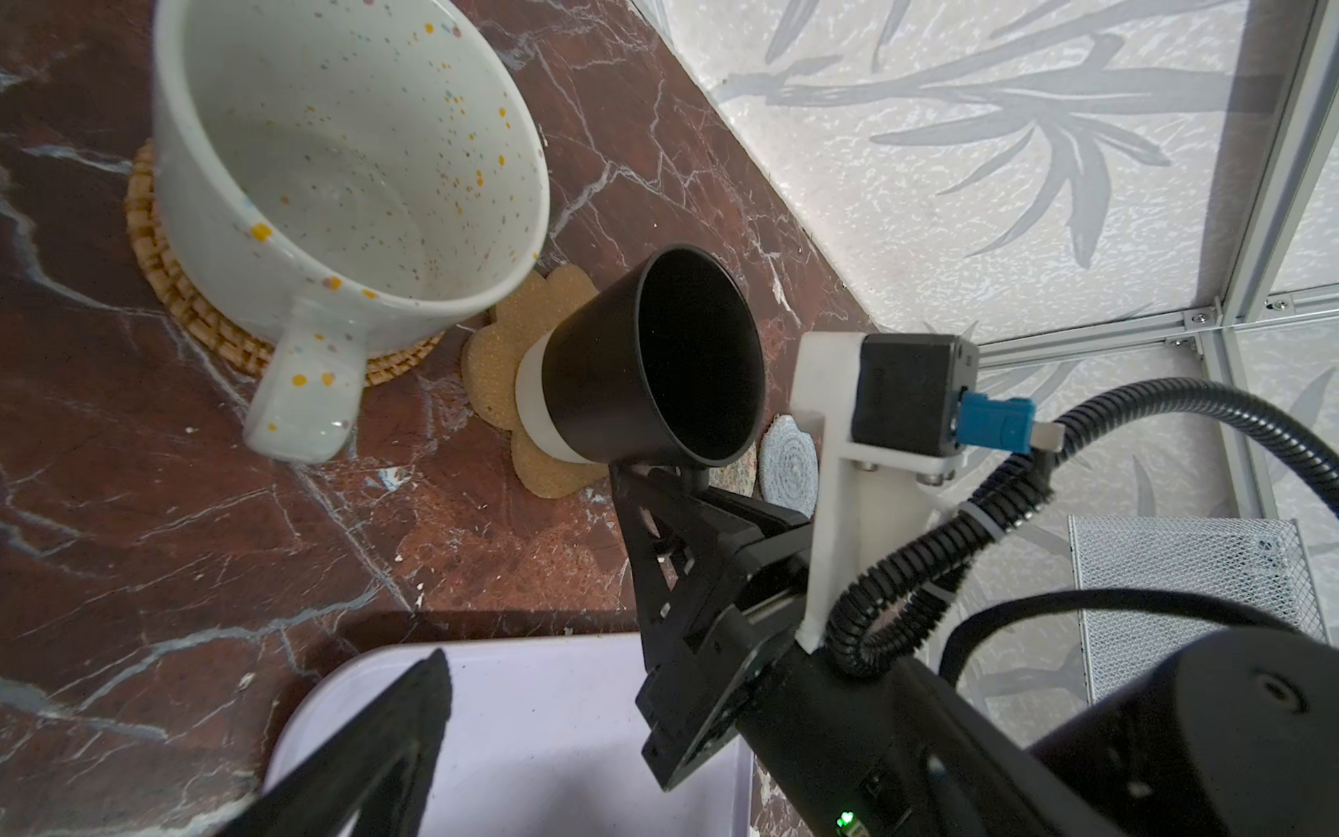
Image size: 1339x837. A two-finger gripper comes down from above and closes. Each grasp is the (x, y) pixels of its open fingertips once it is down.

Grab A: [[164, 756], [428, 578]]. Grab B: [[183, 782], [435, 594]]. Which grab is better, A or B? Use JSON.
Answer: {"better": "B", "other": "slips"}

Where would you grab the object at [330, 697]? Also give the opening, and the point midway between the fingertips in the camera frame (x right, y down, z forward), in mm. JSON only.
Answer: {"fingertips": [[211, 792], [428, 608]], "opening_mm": 79, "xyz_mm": [-127, 97, 181]}

